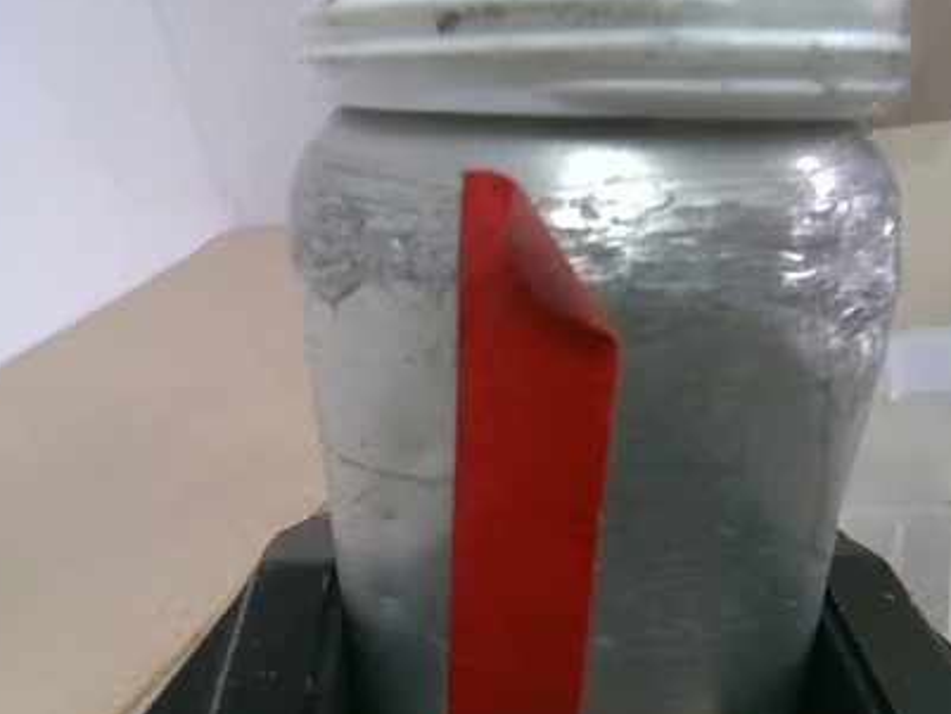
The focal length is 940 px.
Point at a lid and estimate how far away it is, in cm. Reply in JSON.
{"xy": [731, 43], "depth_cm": 5.5}
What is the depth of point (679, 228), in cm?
5.6
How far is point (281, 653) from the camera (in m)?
0.068
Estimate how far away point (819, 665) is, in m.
0.072
